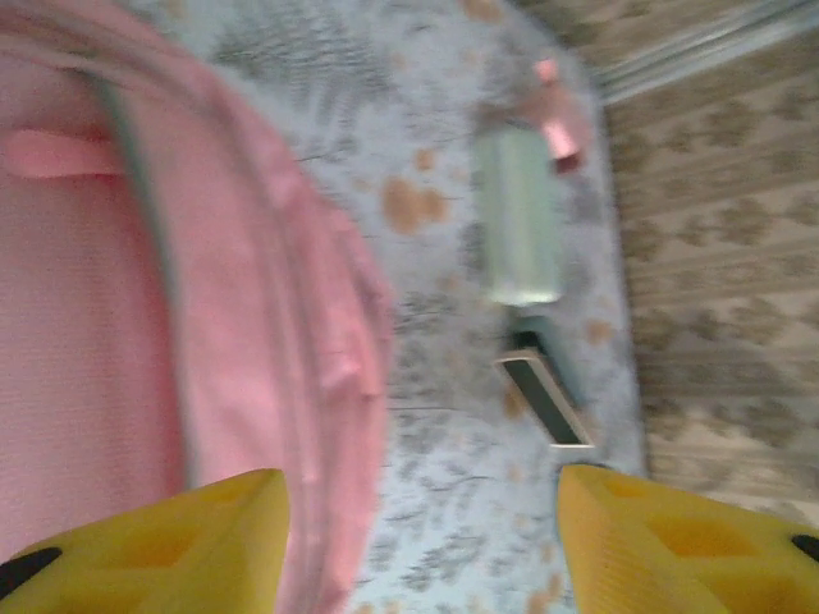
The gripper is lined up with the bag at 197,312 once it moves 71 millimetres to the left and 1 millimetre up.
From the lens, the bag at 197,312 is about 159 millimetres away.
